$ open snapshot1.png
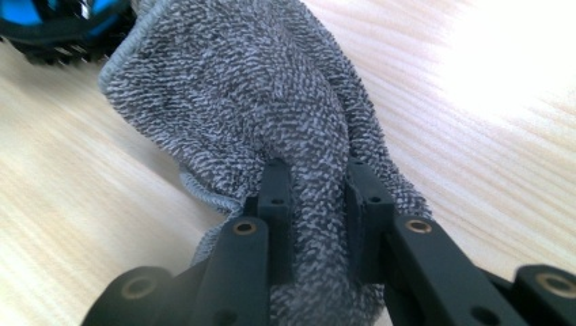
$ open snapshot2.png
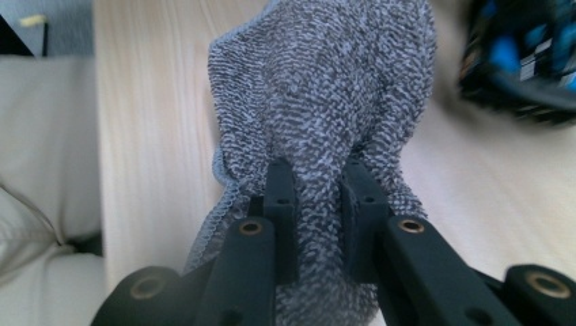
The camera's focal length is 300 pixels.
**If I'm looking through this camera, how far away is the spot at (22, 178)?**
26.4cm

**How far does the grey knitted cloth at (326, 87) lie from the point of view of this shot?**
10.8cm

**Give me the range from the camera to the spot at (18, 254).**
25.7cm

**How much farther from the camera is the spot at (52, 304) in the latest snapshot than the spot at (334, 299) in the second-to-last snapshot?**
16.0cm

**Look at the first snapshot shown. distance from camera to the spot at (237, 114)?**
9.8cm

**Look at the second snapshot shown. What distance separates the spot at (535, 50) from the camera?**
14.4cm

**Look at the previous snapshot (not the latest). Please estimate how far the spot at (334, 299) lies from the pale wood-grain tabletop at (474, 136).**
12.9cm

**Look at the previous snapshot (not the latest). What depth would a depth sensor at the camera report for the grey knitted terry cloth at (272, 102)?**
9.5cm

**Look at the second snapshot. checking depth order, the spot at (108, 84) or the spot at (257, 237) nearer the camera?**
the spot at (257, 237)

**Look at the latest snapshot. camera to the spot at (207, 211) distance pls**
15.3cm

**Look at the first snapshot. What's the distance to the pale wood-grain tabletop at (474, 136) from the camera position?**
15.9cm

